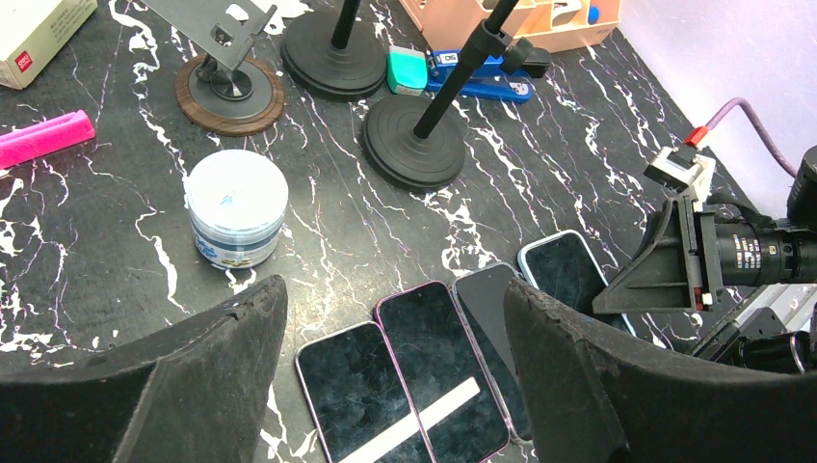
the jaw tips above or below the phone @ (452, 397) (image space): above
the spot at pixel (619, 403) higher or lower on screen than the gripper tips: lower
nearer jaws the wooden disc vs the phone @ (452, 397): the phone
